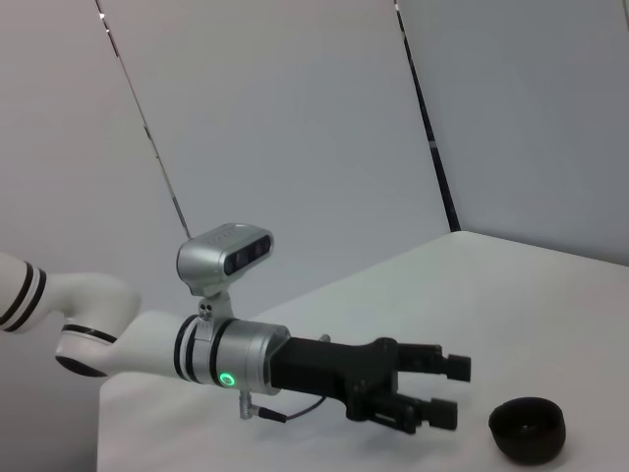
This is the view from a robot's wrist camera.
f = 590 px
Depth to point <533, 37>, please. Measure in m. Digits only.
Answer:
0.685
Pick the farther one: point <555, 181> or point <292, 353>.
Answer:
point <555, 181>
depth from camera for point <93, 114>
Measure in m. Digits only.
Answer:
0.770
